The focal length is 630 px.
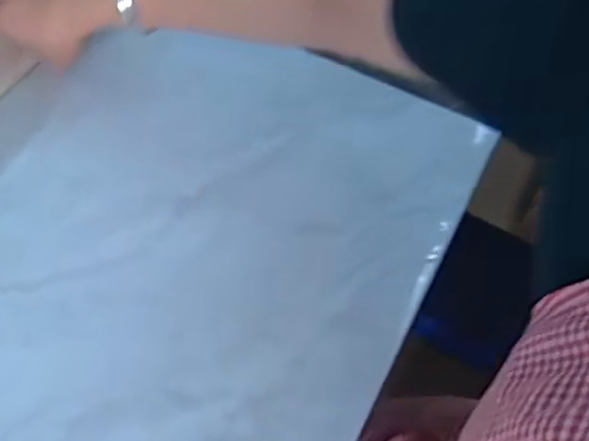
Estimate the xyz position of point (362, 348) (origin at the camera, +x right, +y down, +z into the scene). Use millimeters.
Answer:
(43, 86, 464)

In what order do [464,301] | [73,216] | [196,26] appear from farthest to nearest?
1. [464,301]
2. [73,216]
3. [196,26]

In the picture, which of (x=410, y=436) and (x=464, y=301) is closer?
(x=410, y=436)

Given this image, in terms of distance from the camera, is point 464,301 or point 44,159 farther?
point 464,301

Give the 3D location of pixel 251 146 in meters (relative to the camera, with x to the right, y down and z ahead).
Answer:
(-0.038, -0.065, 0.547)

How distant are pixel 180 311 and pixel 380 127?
237mm

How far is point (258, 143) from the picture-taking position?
0.548 meters

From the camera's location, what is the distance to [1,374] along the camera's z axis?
420mm

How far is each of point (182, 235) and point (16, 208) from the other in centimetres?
13.8

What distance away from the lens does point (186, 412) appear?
16.99 inches

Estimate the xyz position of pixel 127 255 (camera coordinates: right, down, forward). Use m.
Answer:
(-0.130, 0.028, 0.481)

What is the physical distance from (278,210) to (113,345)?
169 mm

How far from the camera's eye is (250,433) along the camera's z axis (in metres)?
0.432

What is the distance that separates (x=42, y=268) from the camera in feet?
1.529

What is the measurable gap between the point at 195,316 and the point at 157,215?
92 mm

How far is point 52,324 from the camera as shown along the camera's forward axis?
1.452ft

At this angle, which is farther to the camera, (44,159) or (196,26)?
(44,159)

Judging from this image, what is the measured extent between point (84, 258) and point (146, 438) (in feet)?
0.458

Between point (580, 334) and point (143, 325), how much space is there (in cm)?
29.0

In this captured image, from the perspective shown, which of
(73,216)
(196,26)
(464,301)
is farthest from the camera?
(464,301)

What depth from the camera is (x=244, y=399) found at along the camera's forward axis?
1.444 ft

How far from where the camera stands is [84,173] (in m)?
0.511

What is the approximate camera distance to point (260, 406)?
0.440 metres
